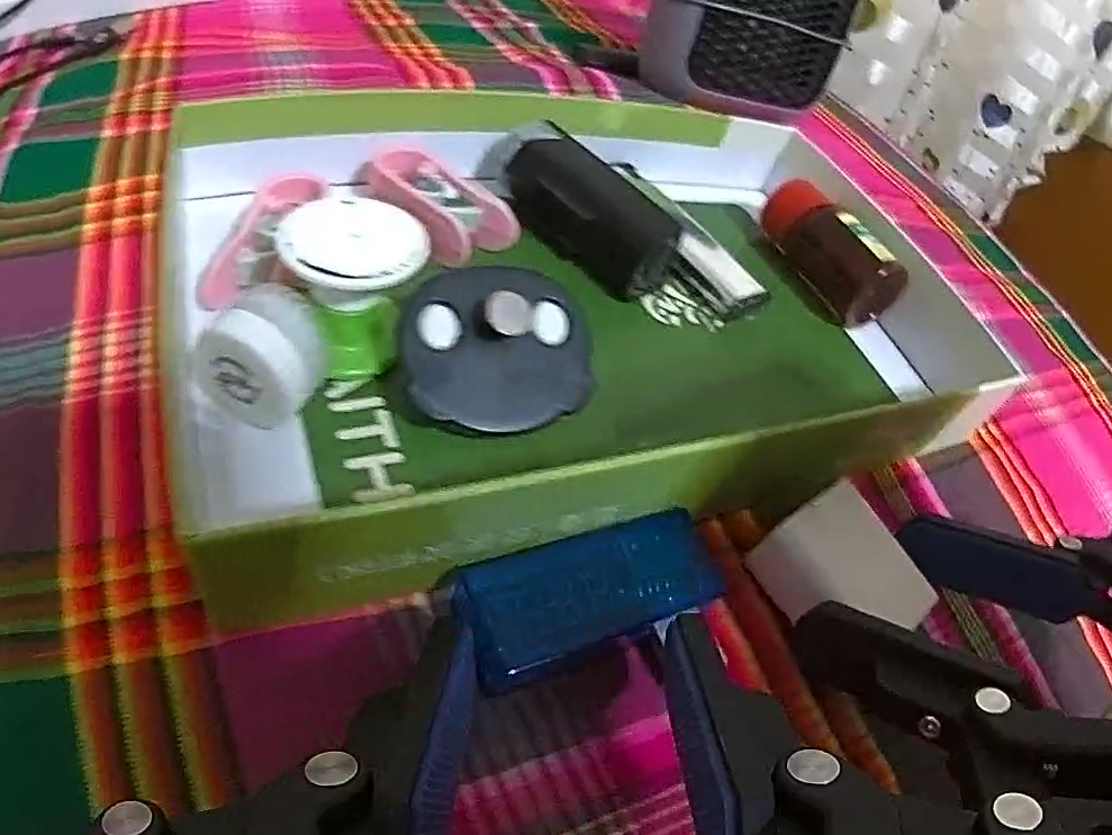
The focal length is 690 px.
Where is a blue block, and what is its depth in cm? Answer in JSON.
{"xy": [543, 603], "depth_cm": 12.3}
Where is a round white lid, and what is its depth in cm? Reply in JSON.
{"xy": [343, 242], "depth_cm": 13.9}
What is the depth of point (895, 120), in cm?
69.4
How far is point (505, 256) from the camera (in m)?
0.203
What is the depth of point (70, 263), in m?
0.156
